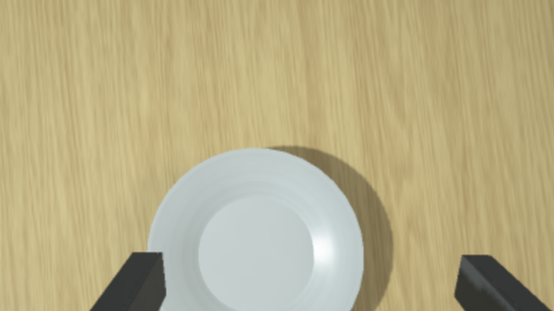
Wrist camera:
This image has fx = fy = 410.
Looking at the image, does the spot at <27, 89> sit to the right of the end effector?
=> No
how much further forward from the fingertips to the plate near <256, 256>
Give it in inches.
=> 6.2
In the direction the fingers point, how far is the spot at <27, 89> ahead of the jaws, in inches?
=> 8.9
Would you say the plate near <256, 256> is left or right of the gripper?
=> left
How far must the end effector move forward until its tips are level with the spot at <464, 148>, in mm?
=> 182
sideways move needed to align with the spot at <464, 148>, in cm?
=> 12.8 to the right
